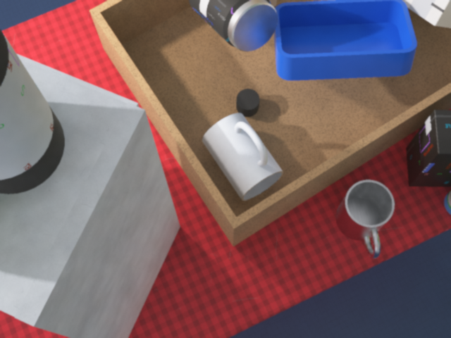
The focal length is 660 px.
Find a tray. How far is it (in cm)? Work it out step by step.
Position in the image: (343, 35)
Edges: (274, 42), (414, 36)
Size in pixels = sqrt((414 - 274)^2 + (42 - 36)^2) = 140 px
Actual size ≈ 19.9 cm
Distance = focal length * actual size / size in pixels = 660 * 19.9 / 140 = 93.8 cm
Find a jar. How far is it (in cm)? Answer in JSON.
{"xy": [239, 20], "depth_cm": 91.6}
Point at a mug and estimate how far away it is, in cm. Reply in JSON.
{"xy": [366, 210], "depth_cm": 101.6}
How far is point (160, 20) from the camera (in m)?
1.112
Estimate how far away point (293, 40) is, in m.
1.009
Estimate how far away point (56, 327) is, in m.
0.588
